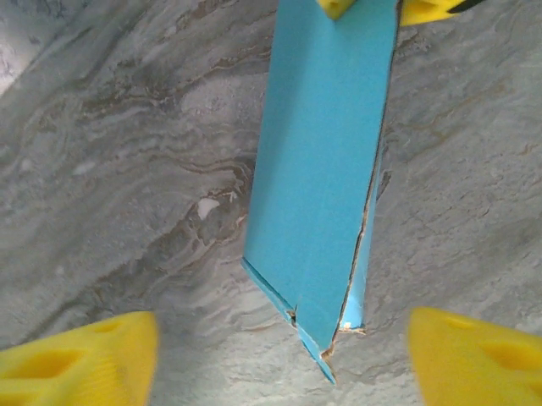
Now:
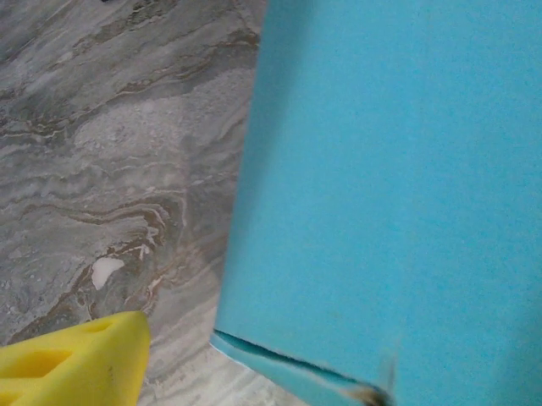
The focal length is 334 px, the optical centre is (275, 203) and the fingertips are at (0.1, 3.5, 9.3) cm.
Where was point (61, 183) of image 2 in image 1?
[173, 140]
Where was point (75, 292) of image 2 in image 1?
[187, 220]
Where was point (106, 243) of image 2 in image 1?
[206, 188]
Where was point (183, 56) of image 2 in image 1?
[264, 36]
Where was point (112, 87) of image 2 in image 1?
[208, 62]
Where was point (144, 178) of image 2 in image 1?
[233, 141]
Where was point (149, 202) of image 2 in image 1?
[237, 160]
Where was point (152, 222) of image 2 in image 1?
[238, 176]
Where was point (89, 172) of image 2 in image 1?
[193, 133]
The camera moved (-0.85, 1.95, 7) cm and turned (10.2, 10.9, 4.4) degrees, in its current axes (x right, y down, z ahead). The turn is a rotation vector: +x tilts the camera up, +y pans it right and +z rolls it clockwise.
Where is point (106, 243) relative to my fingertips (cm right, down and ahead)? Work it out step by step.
Same point in image 1: (206, 188)
Lens distortion: small, but the parallax is too slight for a reliable depth
Depth ~ 20.9 cm
Right of the camera = (x - centre x) * depth / focal length = (106 - 275) * 20.9 / 334 = -10.6 cm
Down from the camera = (y - centre y) * depth / focal length = (243 - 203) * 20.9 / 334 = 2.5 cm
Offset = (right, down, depth) - fingertips = (-10.6, 2.5, 20.9) - (0.1, 3.5, 9.3) = (-10.7, -1.0, 11.6) cm
If I closed now, would that point be between the fingertips? no
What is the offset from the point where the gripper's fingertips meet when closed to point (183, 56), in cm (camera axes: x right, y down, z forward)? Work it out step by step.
Same point in image 1: (264, 36)
Lens distortion: small
Without the rotation = (264, 36) rotated by (-10.2, -10.9, -4.4) degrees = (192, 105)
Shift in y = 105 - 56 = 49 px
Pixels from centre = 105 - 203 = -98 px
Depth = (focal length * move down - pixels from centre * move ahead) / shift = (334 * 1.95 - (-98) * 7) / 49 = (651.3 - (-686)) / 49 = 1337.3 / 49 = 27.3 cm
Right of the camera ~ -7.6 cm
Down from the camera ~ -12.2 cm
Offset = (right, down, depth) - fingertips = (-7.6, -12.2, 27.3) - (0.1, 3.5, 9.3) = (-7.7, -15.7, 18.0) cm
If I closed now, would that point be between the fingertips? no
